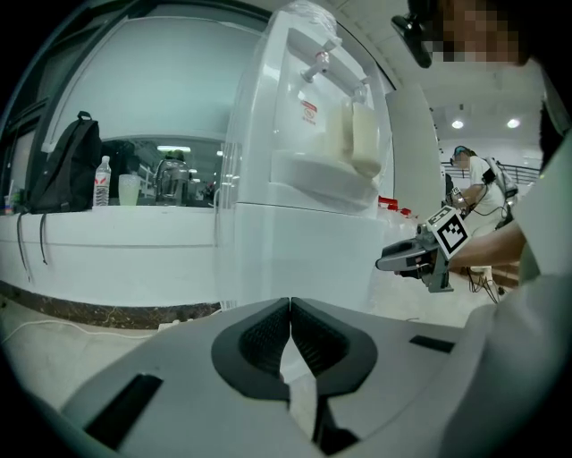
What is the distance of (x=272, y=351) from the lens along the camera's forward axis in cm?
7.8

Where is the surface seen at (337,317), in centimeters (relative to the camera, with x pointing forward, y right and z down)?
(7.3, 3.1, 5.4)

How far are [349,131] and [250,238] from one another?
0.16 m

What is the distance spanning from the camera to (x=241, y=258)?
0.407 feet

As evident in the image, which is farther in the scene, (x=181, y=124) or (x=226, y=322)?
(x=181, y=124)

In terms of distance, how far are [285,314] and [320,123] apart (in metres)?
0.27

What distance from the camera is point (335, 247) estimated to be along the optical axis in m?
0.19

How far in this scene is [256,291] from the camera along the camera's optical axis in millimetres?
136

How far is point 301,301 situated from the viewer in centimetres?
10.0

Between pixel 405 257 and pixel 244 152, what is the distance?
301 millimetres

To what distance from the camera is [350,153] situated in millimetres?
137

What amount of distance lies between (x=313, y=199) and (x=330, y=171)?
37mm

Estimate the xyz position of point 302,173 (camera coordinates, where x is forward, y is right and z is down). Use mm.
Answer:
(133, 16, -58)

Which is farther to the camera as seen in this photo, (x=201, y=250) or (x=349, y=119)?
(x=201, y=250)

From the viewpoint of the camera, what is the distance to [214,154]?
664 mm

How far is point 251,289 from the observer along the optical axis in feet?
0.44

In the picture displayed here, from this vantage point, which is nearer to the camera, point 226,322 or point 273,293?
point 226,322
